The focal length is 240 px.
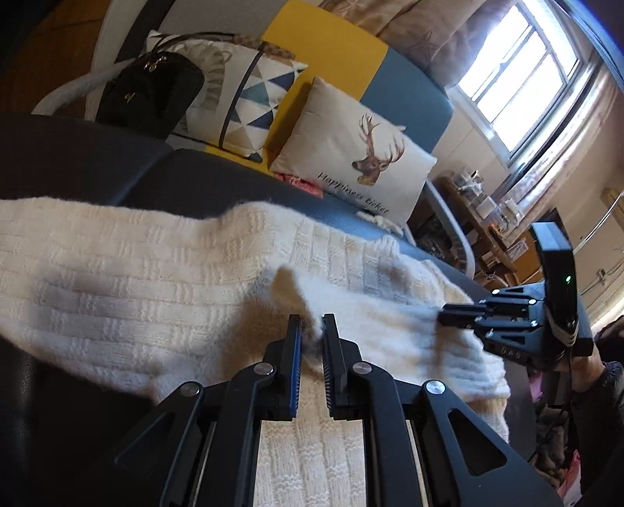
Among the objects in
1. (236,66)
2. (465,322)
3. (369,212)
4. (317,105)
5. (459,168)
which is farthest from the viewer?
(459,168)

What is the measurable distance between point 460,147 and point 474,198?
0.294 meters

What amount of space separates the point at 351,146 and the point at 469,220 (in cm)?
75.6

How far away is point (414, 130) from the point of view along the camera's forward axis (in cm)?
72.5

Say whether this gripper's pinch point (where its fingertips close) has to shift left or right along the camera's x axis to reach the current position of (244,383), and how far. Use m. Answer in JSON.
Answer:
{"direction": "left", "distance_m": 0.020}

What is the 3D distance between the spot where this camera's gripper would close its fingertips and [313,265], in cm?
9.0

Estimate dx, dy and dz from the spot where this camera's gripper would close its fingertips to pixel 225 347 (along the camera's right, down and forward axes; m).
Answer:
(-0.050, 0.018, 0.004)

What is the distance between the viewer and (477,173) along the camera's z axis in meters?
1.053

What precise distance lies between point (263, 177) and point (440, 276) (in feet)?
0.952

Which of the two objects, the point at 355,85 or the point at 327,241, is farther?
the point at 355,85

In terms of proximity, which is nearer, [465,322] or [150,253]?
[150,253]

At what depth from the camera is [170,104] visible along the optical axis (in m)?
0.385

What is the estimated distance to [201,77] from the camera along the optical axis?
41.9 cm

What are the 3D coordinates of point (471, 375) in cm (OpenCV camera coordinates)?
(18.7, 13.1, 20.4)

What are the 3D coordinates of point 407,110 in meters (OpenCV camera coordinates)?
(0.355, -0.534, 0.679)

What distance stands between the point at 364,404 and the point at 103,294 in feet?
0.508

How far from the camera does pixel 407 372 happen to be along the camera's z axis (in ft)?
0.590

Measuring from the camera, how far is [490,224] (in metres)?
1.020

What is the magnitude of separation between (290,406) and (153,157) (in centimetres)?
27.0

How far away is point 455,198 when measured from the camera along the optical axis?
106.8cm

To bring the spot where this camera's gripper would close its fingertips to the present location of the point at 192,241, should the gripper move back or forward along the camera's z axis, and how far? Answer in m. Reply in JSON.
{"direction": "forward", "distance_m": 0.034}

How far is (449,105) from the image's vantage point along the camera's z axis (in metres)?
0.688

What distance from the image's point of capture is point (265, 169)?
25.73 inches

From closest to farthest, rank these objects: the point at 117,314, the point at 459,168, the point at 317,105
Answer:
the point at 117,314 → the point at 317,105 → the point at 459,168

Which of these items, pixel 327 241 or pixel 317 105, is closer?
pixel 327 241

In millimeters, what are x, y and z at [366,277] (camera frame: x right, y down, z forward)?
(61, 17, 243)

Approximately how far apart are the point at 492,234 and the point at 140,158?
4.565ft
